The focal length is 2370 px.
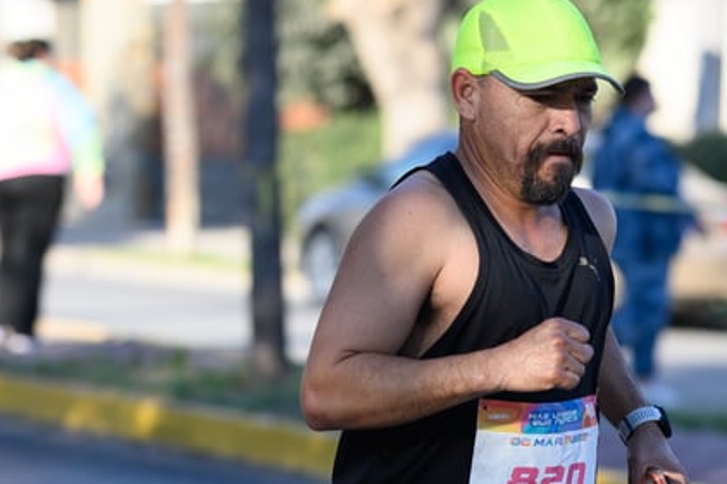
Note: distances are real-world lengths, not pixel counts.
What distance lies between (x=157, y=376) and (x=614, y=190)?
8.92ft

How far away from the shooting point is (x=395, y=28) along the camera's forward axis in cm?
2666

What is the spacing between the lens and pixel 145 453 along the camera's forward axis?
1164 centimetres

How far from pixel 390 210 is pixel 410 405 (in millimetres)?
349

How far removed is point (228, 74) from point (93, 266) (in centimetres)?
750

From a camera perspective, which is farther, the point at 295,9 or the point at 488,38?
the point at 295,9

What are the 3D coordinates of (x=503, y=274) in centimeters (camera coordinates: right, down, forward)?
(23, 5, 387)

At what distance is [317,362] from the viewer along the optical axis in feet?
12.7

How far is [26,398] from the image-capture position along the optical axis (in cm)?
1266

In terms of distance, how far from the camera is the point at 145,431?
1191 cm

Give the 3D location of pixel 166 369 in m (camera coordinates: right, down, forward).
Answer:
(-1.10, 0.71, 13.26)

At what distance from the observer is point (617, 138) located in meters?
13.2

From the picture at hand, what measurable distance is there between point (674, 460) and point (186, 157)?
2445 cm

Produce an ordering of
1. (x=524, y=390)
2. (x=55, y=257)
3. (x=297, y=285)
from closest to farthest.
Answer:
(x=524, y=390) → (x=297, y=285) → (x=55, y=257)

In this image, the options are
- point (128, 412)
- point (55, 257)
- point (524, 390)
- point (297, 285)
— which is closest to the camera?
point (524, 390)

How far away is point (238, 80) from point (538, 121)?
98.3ft

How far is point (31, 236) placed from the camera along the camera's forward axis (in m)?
14.2

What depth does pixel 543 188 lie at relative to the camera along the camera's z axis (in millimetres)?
3860

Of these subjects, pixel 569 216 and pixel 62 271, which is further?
pixel 62 271

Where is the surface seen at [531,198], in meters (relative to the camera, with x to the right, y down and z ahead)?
(0.28, -0.07, 3.88)

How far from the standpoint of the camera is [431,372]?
12.2ft

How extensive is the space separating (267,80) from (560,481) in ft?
28.5

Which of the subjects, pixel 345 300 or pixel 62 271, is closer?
pixel 345 300
